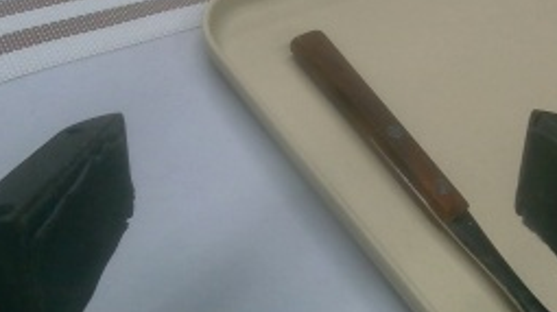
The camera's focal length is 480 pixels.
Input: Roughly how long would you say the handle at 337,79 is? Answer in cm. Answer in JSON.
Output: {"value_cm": 9.9}
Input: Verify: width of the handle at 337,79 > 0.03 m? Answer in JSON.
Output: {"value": false}
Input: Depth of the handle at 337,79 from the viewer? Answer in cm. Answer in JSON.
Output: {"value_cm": 20.0}
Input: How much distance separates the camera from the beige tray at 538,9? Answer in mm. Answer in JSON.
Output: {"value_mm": 284}
